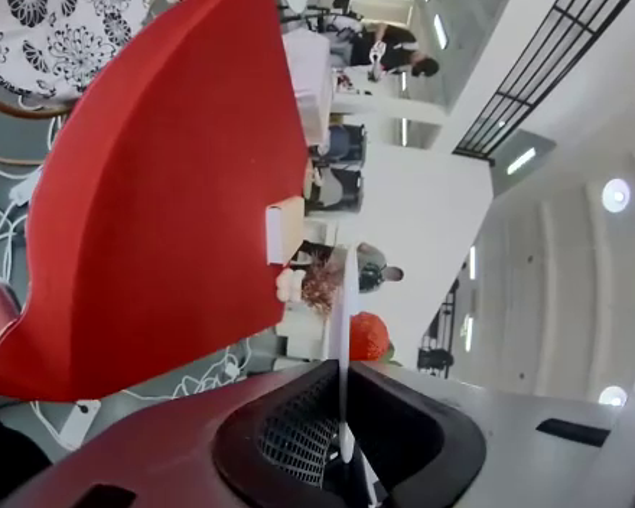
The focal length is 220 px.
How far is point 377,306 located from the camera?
3.27 m

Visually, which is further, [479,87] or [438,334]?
[438,334]

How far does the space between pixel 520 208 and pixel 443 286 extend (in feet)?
13.81

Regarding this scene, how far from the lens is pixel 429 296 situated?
3204mm

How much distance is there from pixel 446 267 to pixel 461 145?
8.100 feet

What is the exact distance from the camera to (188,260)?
274mm

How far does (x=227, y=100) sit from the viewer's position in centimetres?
29.2

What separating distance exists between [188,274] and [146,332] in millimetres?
94

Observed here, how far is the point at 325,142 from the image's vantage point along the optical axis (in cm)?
248.6

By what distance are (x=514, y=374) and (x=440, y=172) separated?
209.71 inches

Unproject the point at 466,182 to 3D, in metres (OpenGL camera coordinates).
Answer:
(2.746, 1.342, -3.404)

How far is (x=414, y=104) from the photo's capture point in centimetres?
276.0

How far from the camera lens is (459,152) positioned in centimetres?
354.7

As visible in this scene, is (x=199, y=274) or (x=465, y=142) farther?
(x=465, y=142)

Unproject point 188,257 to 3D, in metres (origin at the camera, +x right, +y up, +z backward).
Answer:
(-0.173, -0.005, -0.274)

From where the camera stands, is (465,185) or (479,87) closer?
(479,87)

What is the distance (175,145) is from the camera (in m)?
0.22
